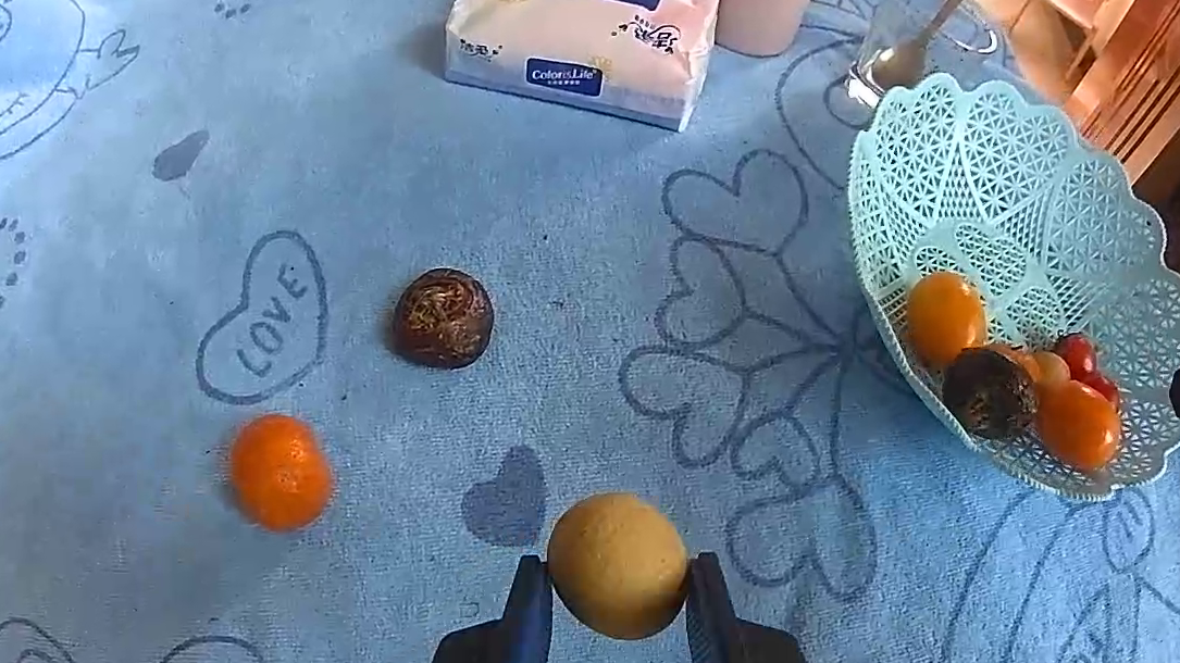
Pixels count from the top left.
**Judging by depth from the camera, is the yellow-green fruit at (615, 558) farther or closer than the dark brown fruit at (439, 327)?**
closer

**In the photo, is the dark wrinkled fruit at (990, 390) right or left of the yellow-green fruit at (615, 558)?**
right

**Which side of the image would the dark brown fruit at (439, 327) move toward on its way to the dark wrinkled fruit at (990, 390), the left or the right?**
right

**Which way in the image, up or down, should the robot move the yellow-green fruit at (615, 558) to put it at the dark brown fruit at (439, 327)?**
up

**To put the yellow-green fruit at (615, 558) where the teal lattice basket at (983, 185) is, should it go right or left in the photo?**
right

